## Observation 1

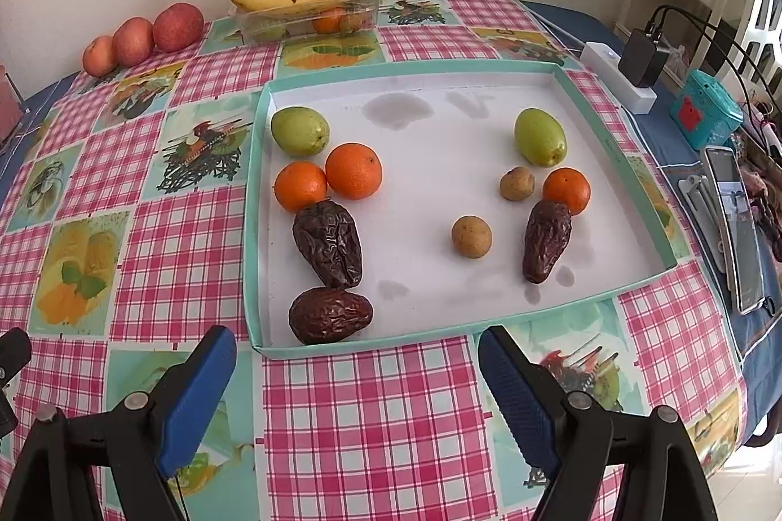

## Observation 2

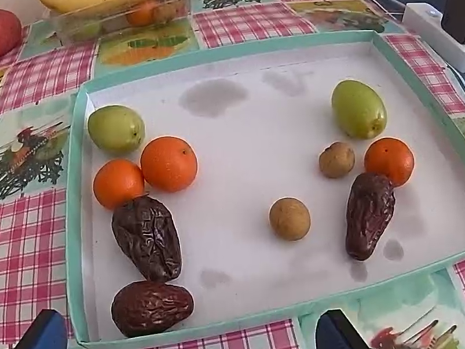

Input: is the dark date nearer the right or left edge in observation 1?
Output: Right
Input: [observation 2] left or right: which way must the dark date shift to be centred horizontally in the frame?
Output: Right
